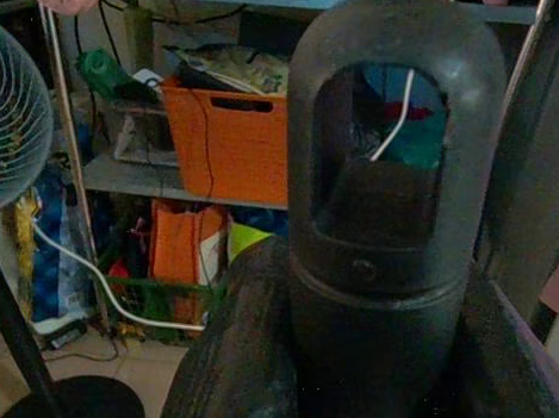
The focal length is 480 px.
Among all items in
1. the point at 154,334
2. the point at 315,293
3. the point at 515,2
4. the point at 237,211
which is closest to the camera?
the point at 315,293

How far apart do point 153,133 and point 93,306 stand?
431 mm

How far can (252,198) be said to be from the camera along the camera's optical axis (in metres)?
0.852

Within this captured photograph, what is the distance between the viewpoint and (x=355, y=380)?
0.061 metres

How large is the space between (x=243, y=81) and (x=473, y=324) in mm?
804

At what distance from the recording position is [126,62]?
3.429ft

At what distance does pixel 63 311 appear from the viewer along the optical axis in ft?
3.501

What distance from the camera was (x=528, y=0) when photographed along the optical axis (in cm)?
67.7

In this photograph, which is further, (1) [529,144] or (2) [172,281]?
(2) [172,281]

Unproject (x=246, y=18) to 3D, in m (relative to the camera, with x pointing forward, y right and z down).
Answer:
(0.993, -0.066, -0.383)

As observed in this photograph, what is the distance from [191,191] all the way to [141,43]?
1.178 ft

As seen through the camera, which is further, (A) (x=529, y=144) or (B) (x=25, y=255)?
(B) (x=25, y=255)

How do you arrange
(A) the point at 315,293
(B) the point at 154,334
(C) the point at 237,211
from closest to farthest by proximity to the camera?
(A) the point at 315,293, (C) the point at 237,211, (B) the point at 154,334

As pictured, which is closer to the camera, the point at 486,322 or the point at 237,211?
the point at 486,322

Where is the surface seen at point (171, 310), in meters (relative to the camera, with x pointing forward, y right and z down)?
(1.035, -0.231, 0.217)

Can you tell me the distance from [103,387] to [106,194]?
0.399m

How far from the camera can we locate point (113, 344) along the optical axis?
112.2 cm

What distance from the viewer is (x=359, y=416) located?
2.52 inches

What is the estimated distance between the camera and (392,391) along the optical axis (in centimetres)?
6.1

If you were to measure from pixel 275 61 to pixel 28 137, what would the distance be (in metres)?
0.451

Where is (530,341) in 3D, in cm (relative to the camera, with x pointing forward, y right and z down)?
(6.2, 3.4, 1.8)

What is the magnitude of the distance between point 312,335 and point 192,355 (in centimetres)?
1.6

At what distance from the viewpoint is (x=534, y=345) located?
0.061 m
